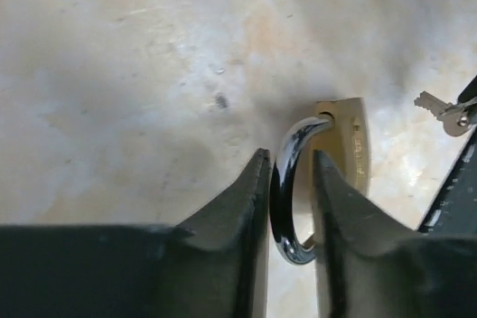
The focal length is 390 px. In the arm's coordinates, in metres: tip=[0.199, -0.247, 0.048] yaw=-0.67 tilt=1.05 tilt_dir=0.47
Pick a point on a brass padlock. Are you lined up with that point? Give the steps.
Brass padlock: pixel (341, 141)
Where the gripper would land if lowered straight down: (241, 153)
Gap right in the image ≈ 0.033 m
Gap up in the image ≈ 0.006 m
Image right, in the arm's axes = (cos(yaw), sin(yaw)) = (cos(-0.67), sin(-0.67)) = (0.784, -0.621)
Image up, in the arm's axes = (-sin(yaw), cos(yaw)) = (0.621, 0.784)
Move = gap right × image right + gap up × image up = 0.033 × (0.784, -0.621) + 0.006 × (0.621, 0.784) = (0.030, -0.016) m
New position = tip + move = (0.199, -0.247) + (0.030, -0.016) = (0.229, -0.263) m
Distance to move = √(0.030² + (-0.016)²) = 0.034 m
Lined up (within 0.02 m)? 0.034 ≥ 0.02, so no
